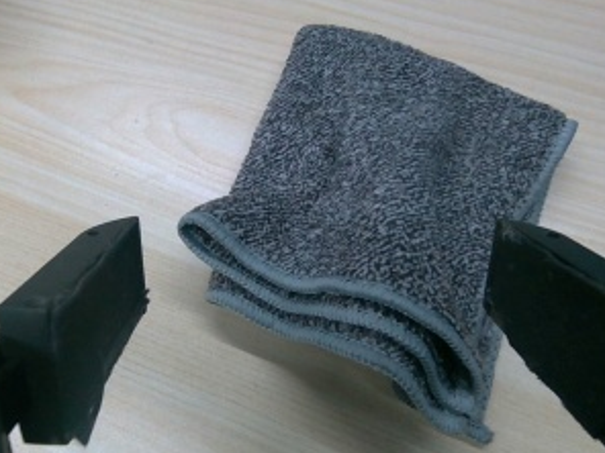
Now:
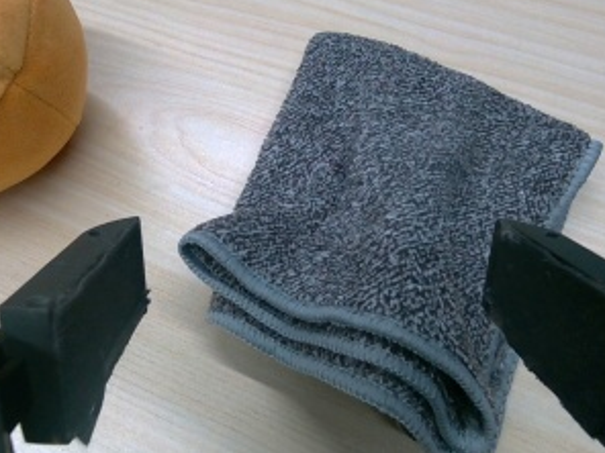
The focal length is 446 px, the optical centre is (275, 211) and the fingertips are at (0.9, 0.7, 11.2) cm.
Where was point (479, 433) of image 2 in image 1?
[468, 392]
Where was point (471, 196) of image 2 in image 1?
[455, 175]
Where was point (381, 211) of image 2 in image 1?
[369, 187]
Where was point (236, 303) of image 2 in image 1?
[234, 280]
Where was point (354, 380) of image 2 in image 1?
[349, 344]
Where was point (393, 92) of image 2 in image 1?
[378, 78]
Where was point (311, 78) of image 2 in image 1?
[300, 68]
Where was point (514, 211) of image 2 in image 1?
[496, 187]
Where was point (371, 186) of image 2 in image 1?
[359, 166]
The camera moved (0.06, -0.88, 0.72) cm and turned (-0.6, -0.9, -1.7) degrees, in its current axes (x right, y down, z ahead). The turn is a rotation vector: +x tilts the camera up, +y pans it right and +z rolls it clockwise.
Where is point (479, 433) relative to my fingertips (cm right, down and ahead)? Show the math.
In image 1: (468, 392)
Lens distortion: small
Corrected for the turn = (468, 392) rotated by (0.6, 0.9, 1.7) degrees = (470, 394)
Parallax in y = 394 - 433 = -39 px
Pixels from centre = 394 - 211 = 183 px
Depth = (focal length * move down - pixels from centre * move ahead) / parallax = (446 * (-0.88) - 183 * 0.72) / (-39) = (-392.48 - 131.76) / (-39) = -524.24 / (-39) = 13.4 cm
Right of the camera = (x - centre x) * depth / focal length = (479 - 275) * 13.4 / 446 = 6.1 cm
Down from the camera = (y - centre y) * depth / focal length = (433 - 211) * 13.4 / 446 = 6.7 cm
From the fingertips = (right, down, depth) - fingertips = (6.1, 6.7, 13.4) - (0.9, 0.7, 11.2) = (5.2, 6.0, 2.2) cm
Between the fingers? no
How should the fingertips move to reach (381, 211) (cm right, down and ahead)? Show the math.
In image 1: (369, 187)
Lens distortion: small
Corrected for the turn = (369, 187) rotated by (0.6, 0.9, 1.7) degrees = (377, 185)
Parallax in y = 185 - 211 = -26 px
Pixels from centre = 185 - 211 = -26 px
Depth = (focal length * move down - pixels from centre * move ahead) / parallax = (446 * (-0.88) - (-26) * 0.72) / (-26) = (-392.48 - (-18.72)) / (-26) = -373.76 / (-26) = 14.4 cm
Right of the camera = (x - centre x) * depth / focal length = (381 - 275) * 14.4 / 446 = 3.4 cm
Down from the camera = (y - centre y) * depth / focal length = (211 - 211) * 14.4 / 446 = 0.0 cm
From the fingertips = (right, down, depth) - fingertips = (3.4, 0.0, 14.4) - (0.9, 0.7, 11.2) = (2.5, -0.7, 3.2) cm
Between the fingers? no
